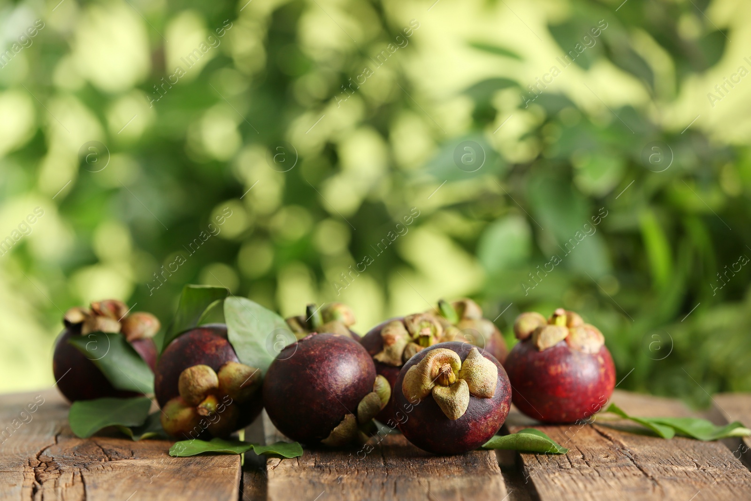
Query: What's the grasp width for the fruit skin located at (448,429)?
[A] 27 cm
[B] 10 cm
[C] 6 cm
[D] 16 cm
Result: C
Query: How wide is the mangosteen calyx located at (451,380), so I know how far to open the claw?
[A] 5 cm
[B] 10 cm
Result: A
Query: how long is the green leaf located at (233,448)
[A] 7 cm
[B] 15 cm
Result: A
